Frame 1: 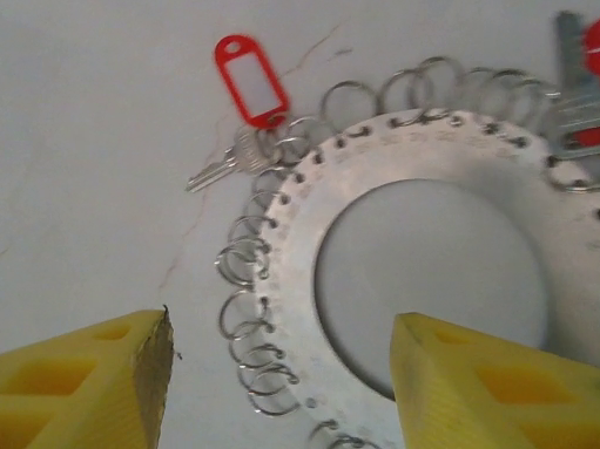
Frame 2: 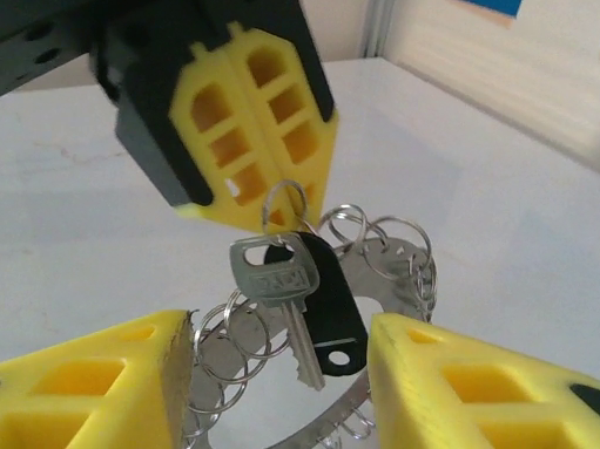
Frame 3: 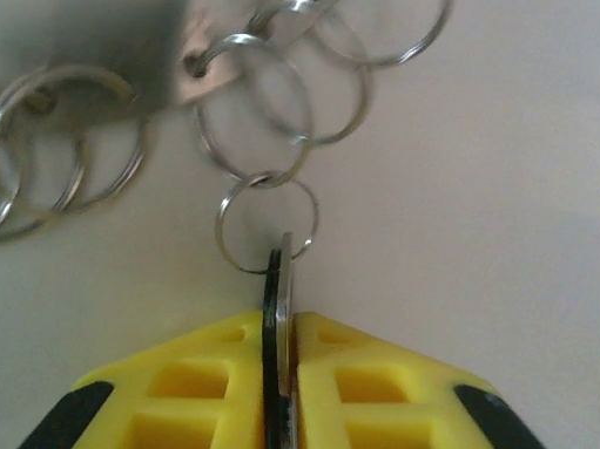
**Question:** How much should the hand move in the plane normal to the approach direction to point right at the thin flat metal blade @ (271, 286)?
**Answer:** left: 0.002 m, up: 0.017 m

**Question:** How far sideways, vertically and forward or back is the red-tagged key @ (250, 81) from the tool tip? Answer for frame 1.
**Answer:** left: 0.014 m, up: 0.012 m, forward: 0.140 m

